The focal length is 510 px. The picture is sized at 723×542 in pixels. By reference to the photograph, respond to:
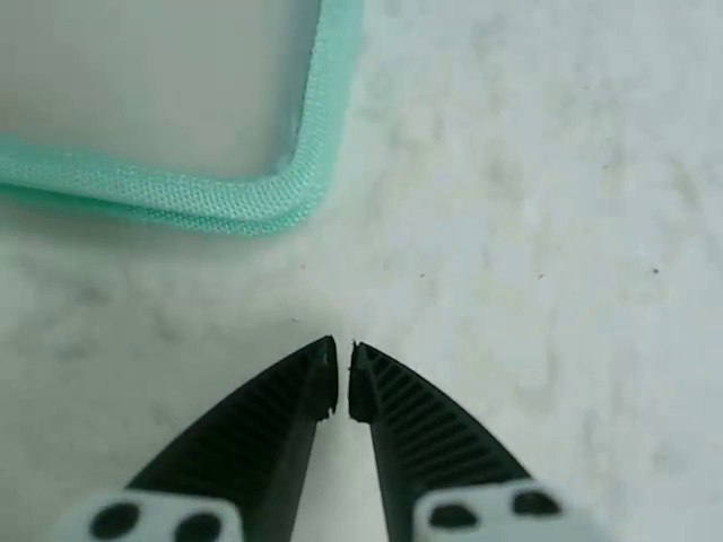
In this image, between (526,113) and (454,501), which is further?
(526,113)

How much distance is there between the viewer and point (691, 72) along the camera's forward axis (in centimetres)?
15.9

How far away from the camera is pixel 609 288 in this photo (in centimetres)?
14.9

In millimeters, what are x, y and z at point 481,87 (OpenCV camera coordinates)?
(33, -56, 154)

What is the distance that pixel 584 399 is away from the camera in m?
0.145

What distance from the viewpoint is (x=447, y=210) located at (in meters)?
0.149

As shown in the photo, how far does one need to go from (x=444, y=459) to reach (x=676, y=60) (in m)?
0.146

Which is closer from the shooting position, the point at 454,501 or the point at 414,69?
the point at 454,501

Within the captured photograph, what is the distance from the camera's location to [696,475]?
0.145 metres

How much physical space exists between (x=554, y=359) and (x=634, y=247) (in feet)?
0.136

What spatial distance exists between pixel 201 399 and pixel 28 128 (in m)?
0.090

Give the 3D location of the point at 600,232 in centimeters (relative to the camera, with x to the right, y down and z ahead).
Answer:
(6.7, -1.2, 15.1)

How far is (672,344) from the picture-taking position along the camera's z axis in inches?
5.84

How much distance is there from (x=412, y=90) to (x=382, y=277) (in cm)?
5.7

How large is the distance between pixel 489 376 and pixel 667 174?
0.082 meters

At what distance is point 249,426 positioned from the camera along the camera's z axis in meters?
0.099

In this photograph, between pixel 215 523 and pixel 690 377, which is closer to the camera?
pixel 215 523

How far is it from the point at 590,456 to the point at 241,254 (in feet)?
0.371

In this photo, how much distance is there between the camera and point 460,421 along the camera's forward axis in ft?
0.330

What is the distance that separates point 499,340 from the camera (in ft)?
0.477

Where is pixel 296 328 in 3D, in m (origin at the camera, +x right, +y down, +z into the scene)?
(-0.021, 0.016, 0.142)
